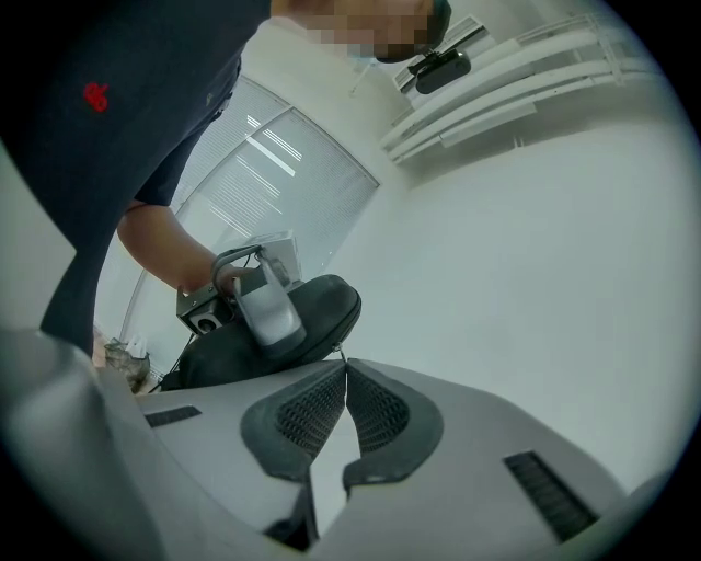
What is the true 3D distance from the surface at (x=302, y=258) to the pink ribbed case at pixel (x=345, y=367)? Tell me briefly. There isn't a pink ribbed case in this view.
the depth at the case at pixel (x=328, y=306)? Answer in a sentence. The case at pixel (x=328, y=306) has a depth from the camera of 4.7 inches.
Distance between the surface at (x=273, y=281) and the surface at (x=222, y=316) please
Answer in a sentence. The vector from the surface at (x=273, y=281) to the surface at (x=222, y=316) has a length of 3.4 inches.
